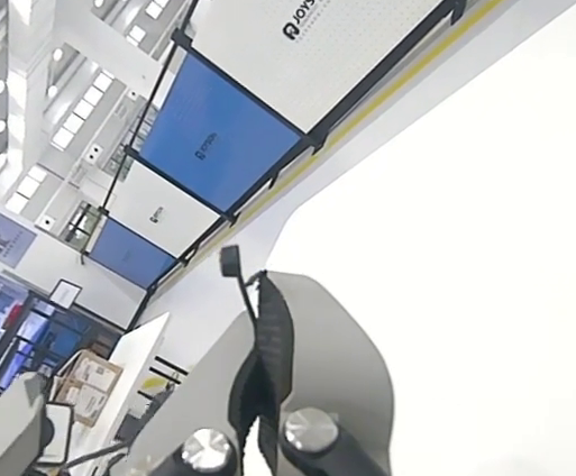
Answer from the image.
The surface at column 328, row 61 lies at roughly 2.60 m from the camera.
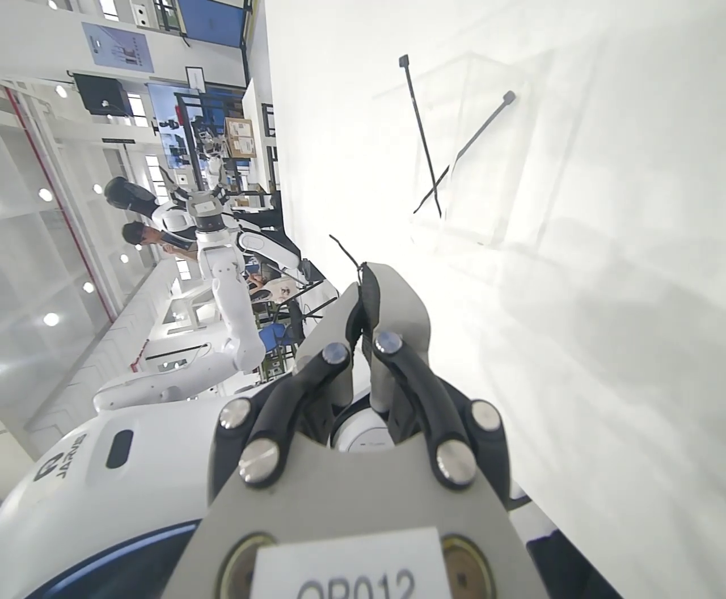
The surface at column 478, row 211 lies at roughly 0.17 m from the camera.
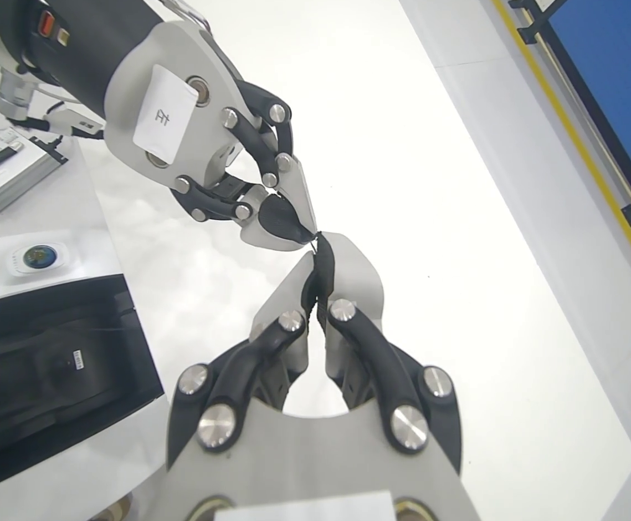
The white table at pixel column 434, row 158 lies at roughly 0.38 m from the camera.
